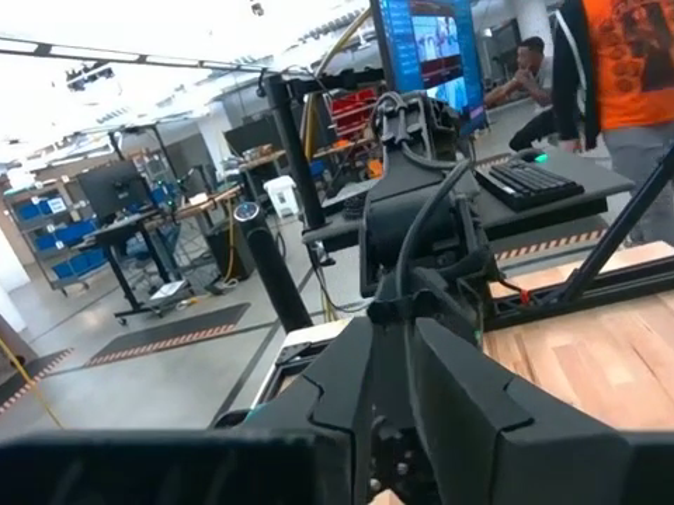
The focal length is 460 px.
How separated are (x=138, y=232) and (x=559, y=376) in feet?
14.172

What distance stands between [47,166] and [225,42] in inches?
99.45

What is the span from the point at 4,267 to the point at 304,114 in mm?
5390

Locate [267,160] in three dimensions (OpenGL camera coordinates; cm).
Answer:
(-88.6, 118.0, -589.0)

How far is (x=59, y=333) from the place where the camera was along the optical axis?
16.120 feet

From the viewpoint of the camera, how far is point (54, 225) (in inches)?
218.75

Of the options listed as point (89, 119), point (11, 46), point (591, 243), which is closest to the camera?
point (591, 243)

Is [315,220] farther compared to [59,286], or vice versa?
[59,286]

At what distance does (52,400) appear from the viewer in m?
3.370

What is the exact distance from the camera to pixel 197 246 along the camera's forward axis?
5.335 metres

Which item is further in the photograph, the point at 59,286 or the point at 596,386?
the point at 59,286

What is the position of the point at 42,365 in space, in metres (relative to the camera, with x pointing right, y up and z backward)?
(-2.663, -1.025, -4.170)

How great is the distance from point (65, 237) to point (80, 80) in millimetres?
1833

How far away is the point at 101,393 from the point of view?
3.215m

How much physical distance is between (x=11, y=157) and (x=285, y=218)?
3.141 m

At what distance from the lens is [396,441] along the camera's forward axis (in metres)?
0.263

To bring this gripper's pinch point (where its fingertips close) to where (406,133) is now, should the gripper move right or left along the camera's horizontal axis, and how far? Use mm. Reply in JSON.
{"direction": "right", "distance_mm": 48}

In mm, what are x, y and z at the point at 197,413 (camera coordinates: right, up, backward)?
(-773, -893, -2536)

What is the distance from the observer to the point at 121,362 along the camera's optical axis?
362.9 centimetres

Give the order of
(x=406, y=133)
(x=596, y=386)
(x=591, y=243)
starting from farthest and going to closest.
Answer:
(x=591, y=243), (x=596, y=386), (x=406, y=133)

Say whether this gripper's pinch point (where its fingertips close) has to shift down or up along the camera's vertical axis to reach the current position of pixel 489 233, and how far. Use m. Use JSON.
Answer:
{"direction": "up", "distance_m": 0.065}

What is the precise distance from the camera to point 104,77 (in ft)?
17.423

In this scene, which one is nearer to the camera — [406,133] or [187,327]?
[406,133]

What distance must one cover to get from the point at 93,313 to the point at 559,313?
17.772ft

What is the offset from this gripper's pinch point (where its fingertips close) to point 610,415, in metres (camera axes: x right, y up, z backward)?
(0.291, -0.163, -0.383)

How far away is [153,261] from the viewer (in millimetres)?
4775

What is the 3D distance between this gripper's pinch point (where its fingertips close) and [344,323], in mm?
847
